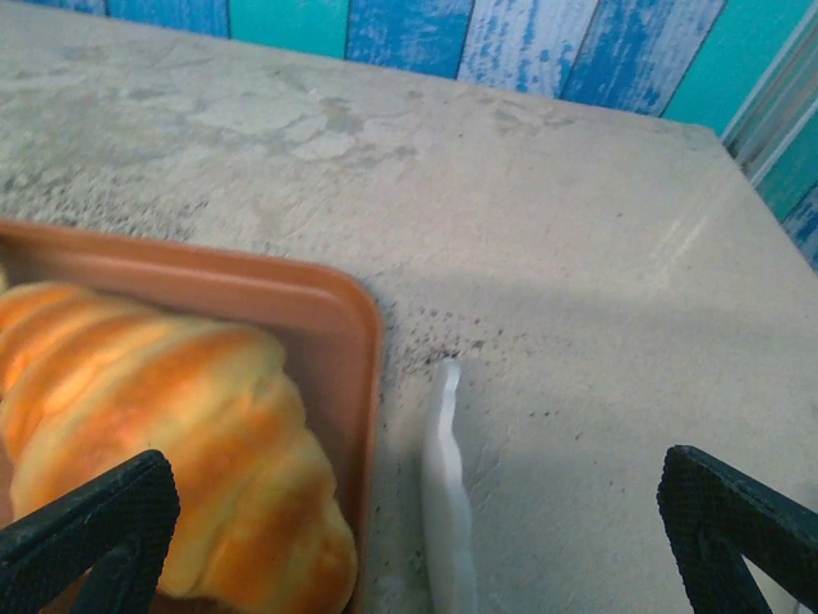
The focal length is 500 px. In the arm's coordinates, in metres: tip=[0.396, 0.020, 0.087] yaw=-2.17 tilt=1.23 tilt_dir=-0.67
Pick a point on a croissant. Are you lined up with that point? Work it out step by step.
Croissant: at (166, 409)
Going straight down, the gripper lands at: (372, 583)
Offset right in the picture ≈ -0.059 m
Offset up in the picture ≈ 0.025 m
Picture right, in the arm's axes = (cos(yaw), sin(yaw)) = (cos(-2.17), sin(-2.17)) = (-0.564, -0.826)
Picture up, in the arm's axes = (-sin(yaw), cos(yaw)) = (0.826, -0.564)
Move = offset right × picture right + offset up × picture up = -0.059 × (-0.564, -0.826) + 0.025 × (0.826, -0.564) = (0.054, 0.035) m
Target = tip + move = (0.396, 0.020) + (0.054, 0.035) = (0.450, 0.055) m
Length of the move = √(0.054² + 0.035²) = 0.064 m
Lined up (within 0.02 m)? 0.064 ≥ 0.02, so no
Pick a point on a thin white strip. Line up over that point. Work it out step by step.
Thin white strip: at (449, 493)
Going straight down, the gripper lands at: (372, 583)
Offset right in the picture ≈ 0.018 m
Offset up in the picture ≈ 0.017 m
Picture right, in the arm's axes = (cos(yaw), sin(yaw)) = (cos(-2.17), sin(-2.17)) = (-0.564, -0.826)
Picture up, in the arm's axes = (-sin(yaw), cos(yaw)) = (0.826, -0.564)
Move = offset right × picture right + offset up × picture up = 0.018 × (-0.564, -0.826) + 0.017 × (0.826, -0.564) = (0.004, -0.024) m
Target = tip + move = (0.396, 0.020) + (0.004, -0.024) = (0.400, -0.004) m
Length of the move = √(0.004² + (-0.024)²) = 0.024 m
Lined up to begin with (within 0.02 m)? 0.024 ≥ 0.02, so no
